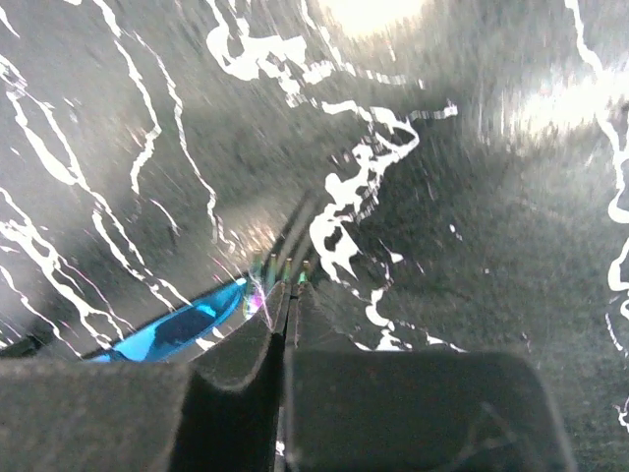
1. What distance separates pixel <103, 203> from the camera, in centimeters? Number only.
18.0
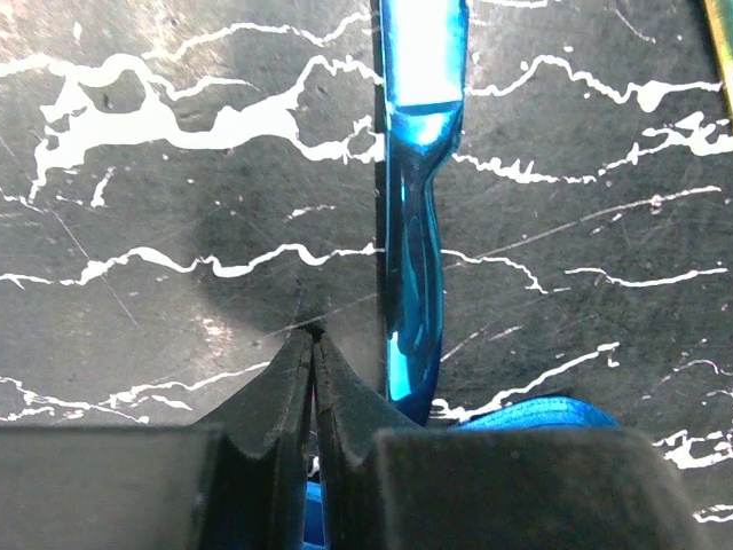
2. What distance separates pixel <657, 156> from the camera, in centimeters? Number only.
14.3
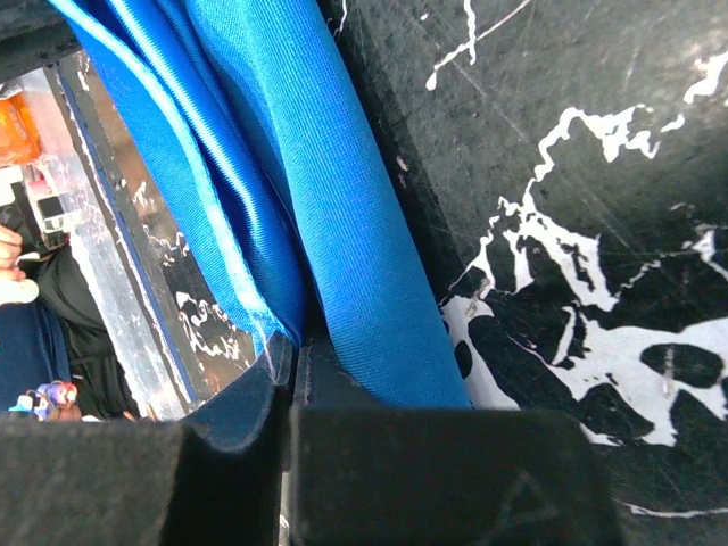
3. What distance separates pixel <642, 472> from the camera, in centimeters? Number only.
8.2
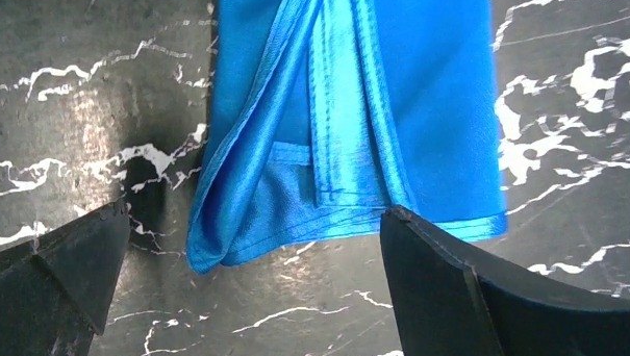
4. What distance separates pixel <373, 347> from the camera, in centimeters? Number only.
22.3
